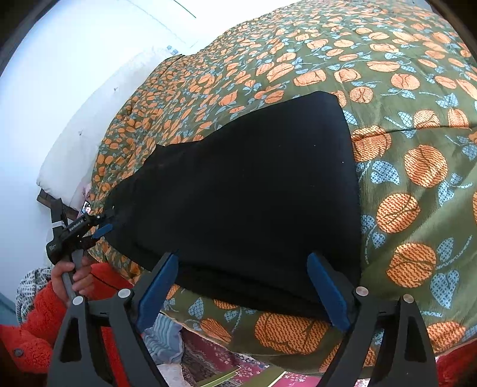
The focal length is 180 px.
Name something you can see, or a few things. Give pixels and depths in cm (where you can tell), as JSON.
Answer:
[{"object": "fuzzy red sleeve", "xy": [41, 300]}, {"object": "black fabric pants", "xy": [247, 190], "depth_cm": 14.8}]

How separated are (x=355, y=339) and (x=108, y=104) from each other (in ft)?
4.761

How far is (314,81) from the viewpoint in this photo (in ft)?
0.575

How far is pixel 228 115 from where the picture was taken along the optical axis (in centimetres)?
26.3

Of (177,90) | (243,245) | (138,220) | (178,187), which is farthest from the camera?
(177,90)

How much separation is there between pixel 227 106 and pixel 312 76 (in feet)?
0.524

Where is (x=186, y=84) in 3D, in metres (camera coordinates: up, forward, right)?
(0.560, 0.698, -0.256)

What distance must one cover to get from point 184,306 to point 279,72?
352 millimetres

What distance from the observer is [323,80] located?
168mm

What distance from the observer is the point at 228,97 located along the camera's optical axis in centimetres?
31.6

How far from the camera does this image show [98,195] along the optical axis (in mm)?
599

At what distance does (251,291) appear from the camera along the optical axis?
0.113 metres

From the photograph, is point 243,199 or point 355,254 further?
point 243,199

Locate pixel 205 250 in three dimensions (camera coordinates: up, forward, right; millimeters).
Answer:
(-39, 151, -30)

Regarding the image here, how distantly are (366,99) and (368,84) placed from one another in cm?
3.2

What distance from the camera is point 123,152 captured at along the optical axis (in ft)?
2.350

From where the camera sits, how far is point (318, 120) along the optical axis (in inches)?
5.03

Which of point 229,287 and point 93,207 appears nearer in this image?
point 229,287
